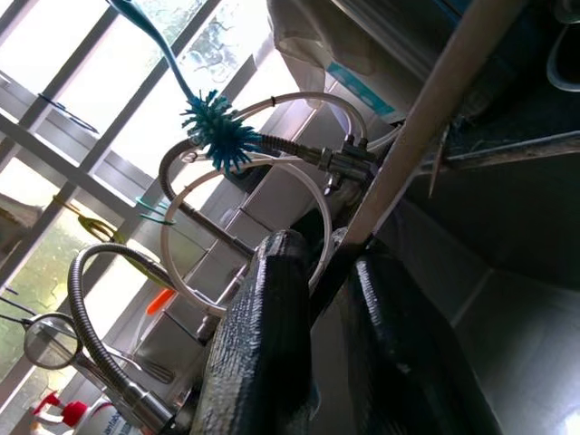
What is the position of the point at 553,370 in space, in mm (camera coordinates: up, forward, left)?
(-161, 381, -275)

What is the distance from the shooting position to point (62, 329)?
1.734 ft

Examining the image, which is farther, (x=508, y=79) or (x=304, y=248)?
(x=508, y=79)

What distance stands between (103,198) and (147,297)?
0.577ft

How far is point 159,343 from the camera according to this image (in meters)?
0.544

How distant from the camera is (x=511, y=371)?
41.9cm

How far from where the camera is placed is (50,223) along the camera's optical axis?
1.790 feet

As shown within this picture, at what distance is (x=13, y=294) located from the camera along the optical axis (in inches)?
21.80

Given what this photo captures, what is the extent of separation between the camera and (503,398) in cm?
40.7

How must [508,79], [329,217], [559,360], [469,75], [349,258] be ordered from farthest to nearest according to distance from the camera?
[329,217]
[559,360]
[508,79]
[349,258]
[469,75]

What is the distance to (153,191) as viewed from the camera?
21.94 inches

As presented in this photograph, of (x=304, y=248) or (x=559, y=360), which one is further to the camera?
(x=559, y=360)

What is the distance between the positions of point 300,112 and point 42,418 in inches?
22.80

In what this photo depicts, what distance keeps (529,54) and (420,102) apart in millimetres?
303

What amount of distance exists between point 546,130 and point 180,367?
21.40 inches

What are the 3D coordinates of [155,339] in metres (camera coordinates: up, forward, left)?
(-0.184, 0.544, 0.211)

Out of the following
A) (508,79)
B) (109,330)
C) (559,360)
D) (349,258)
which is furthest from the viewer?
(109,330)

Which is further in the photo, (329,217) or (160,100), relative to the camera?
(160,100)

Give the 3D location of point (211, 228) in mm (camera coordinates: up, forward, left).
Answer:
(-15, 508, 116)

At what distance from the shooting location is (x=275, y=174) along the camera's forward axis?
1.826ft

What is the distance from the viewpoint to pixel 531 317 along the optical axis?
1.426 ft

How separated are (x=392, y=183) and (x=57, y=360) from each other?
0.618 metres

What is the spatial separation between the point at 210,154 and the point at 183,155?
11.9 cm
